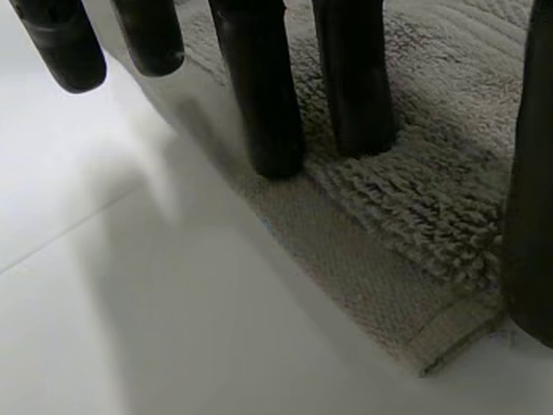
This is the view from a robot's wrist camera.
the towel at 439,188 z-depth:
129 mm
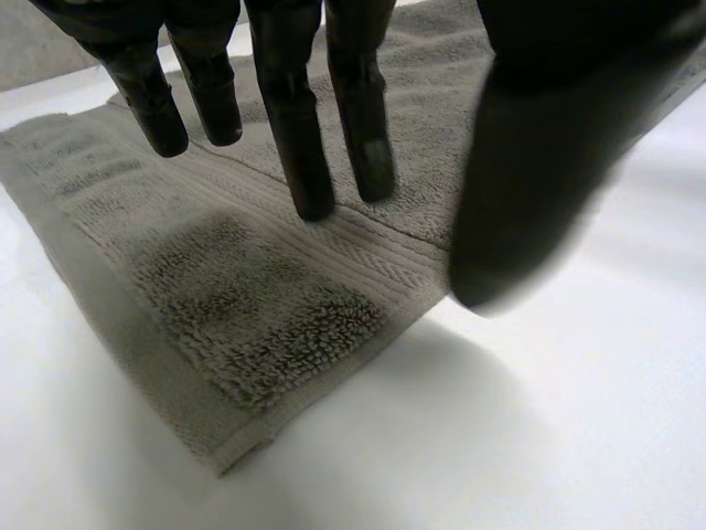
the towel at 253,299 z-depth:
150 mm
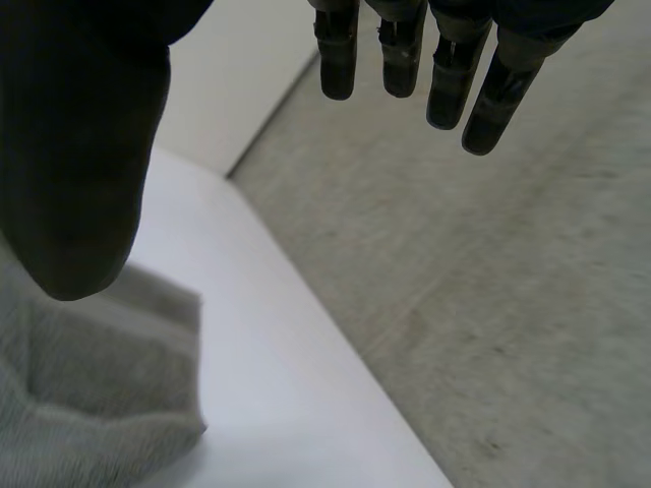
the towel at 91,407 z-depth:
271 mm
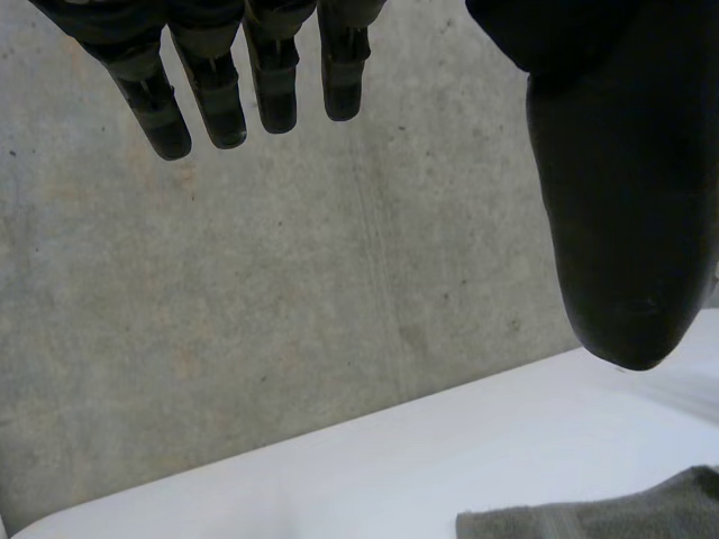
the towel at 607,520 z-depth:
374 mm
